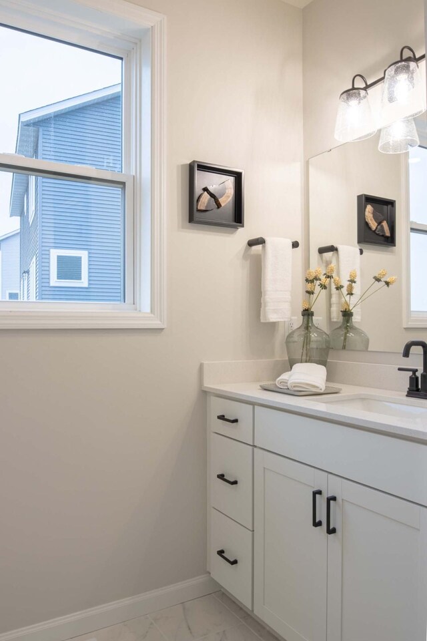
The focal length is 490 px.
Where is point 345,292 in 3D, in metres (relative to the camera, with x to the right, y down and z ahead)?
(0.57, -0.12, 2.12)

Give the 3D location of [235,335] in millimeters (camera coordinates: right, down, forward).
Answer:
(95, 66, 2166)

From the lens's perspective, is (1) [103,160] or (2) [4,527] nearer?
(2) [4,527]

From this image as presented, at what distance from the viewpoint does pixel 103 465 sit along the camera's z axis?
73.5 inches

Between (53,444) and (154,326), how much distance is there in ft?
1.88

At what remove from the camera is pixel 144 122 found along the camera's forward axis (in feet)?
6.64

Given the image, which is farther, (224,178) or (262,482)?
(224,178)

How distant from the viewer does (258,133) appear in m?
2.25

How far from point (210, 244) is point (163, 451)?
2.90 ft

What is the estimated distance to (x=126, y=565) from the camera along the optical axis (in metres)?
1.91

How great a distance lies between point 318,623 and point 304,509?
32 cm

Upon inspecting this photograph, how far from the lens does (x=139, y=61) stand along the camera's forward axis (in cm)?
206

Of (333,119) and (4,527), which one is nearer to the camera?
(4,527)

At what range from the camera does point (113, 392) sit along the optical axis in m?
1.89

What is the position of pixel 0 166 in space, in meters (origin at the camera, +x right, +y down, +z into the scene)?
(-0.79, -0.57, 1.82)

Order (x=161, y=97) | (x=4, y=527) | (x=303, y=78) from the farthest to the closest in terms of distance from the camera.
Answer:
1. (x=303, y=78)
2. (x=161, y=97)
3. (x=4, y=527)

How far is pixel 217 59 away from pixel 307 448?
5.46 ft

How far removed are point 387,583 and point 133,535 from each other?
103 centimetres

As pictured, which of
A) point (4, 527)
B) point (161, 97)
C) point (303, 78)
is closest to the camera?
point (4, 527)

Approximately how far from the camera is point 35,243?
1.88 meters

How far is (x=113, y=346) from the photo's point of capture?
1889 mm

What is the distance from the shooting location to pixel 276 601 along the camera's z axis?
1.64 meters

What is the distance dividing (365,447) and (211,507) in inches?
37.4
